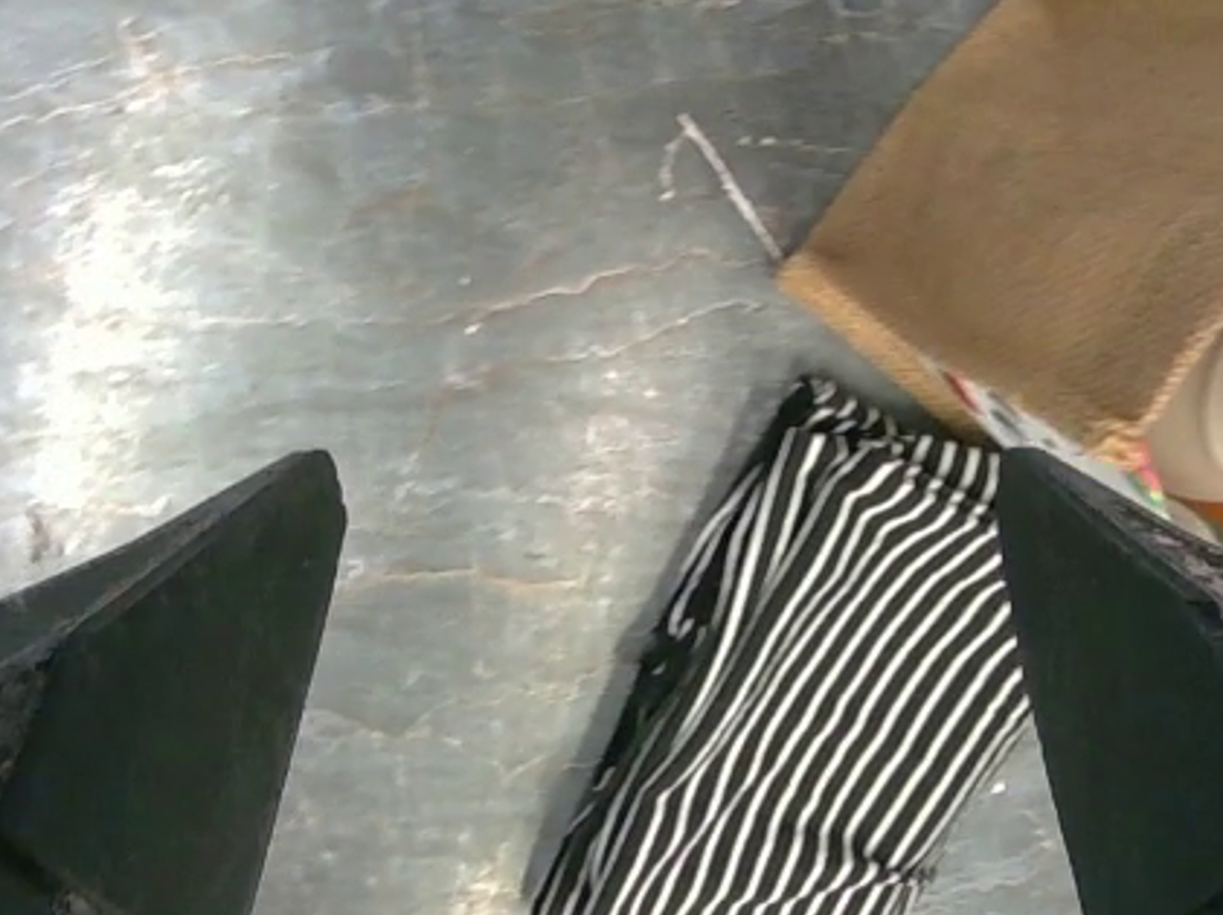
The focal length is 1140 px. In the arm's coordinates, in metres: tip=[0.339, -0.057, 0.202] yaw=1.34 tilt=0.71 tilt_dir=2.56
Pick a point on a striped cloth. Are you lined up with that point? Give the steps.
Striped cloth: at (826, 698)
Where the gripper would land, going straight down: (483, 249)
Offset right in the image ≈ 0.101 m
Offset up in the image ≈ -0.148 m
Image right, in the arm's axes = (cos(yaw), sin(yaw)) = (cos(1.34), sin(1.34)) = (0.229, 0.973)
Image up, in the arm's axes = (-sin(yaw), cos(yaw)) = (-0.973, 0.229)
Move = offset right × image right + offset up × image up = 0.101 × (0.229, 0.973) + (-0.148) × (-0.973, 0.229) = (0.167, 0.064) m
New position = tip + move = (0.339, -0.057) + (0.167, 0.064) = (0.506, 0.007) m
Distance to move = √(0.167² + 0.064²) = 0.179 m
Lined up (within 0.02 m)? 0.179 ≥ 0.02, so no
